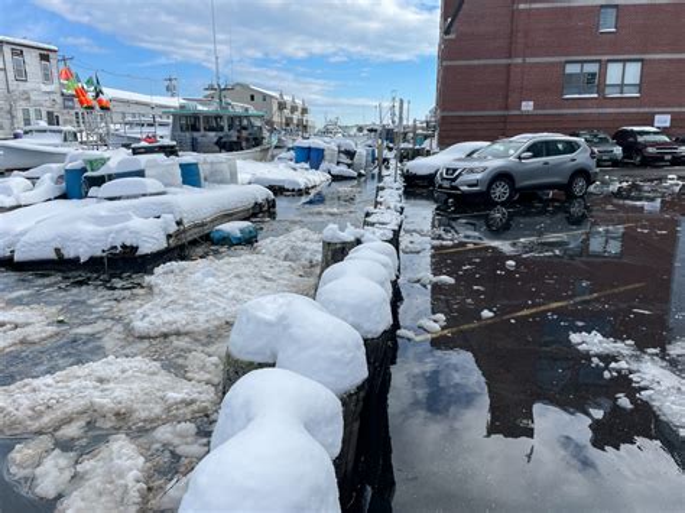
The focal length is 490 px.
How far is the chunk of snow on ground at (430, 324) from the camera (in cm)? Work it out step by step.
Opposite edges: (418, 320), (439, 331)
Real size ~ 26.3 cm
Size in pixels = sqrt((439 - 418)**2 + (331 - 320)**2) = 24 px
Distance from the camera = focal length * real size / size in pixels = 490 * 26.3 / 24 = 537.0 cm
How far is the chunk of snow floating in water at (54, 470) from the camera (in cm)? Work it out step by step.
Opposite edges: (59, 449), (47, 499)
Real size ~ 32.8 cm
Size in pixels = sqrt((59 - 47)**2 + (499 - 449)**2) = 51 px
Distance from the camera = focal length * real size / size in pixels = 490 * 32.8 / 51 = 315.1 cm
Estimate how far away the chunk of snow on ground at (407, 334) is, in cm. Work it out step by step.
Opposite edges: (396, 331), (416, 337)
Real size ~ 22.9 cm
Size in pixels = sqrt((416 - 396)**2 + (337 - 331)**2) = 21 px
Distance from the camera = focal length * real size / size in pixels = 490 * 22.9 / 21 = 534.3 cm
